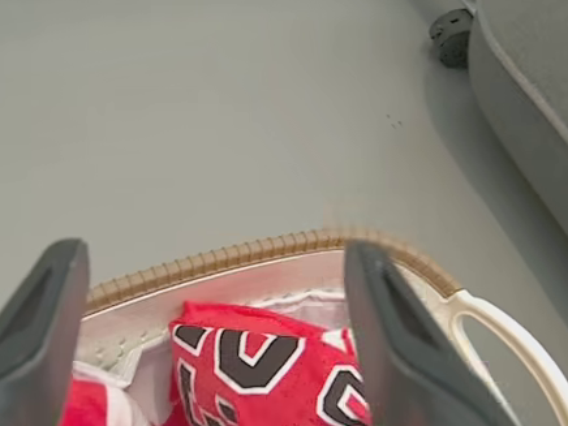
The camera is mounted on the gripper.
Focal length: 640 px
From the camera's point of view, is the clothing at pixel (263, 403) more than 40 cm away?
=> No
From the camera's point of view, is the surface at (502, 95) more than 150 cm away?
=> No
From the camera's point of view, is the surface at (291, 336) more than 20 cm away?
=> Yes
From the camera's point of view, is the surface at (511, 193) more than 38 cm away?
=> Yes
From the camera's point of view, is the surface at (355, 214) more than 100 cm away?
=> No
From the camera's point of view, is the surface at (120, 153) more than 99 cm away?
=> No
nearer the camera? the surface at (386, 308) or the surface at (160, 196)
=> The surface at (386, 308)
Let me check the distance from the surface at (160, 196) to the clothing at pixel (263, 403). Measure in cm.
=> 31.1 cm
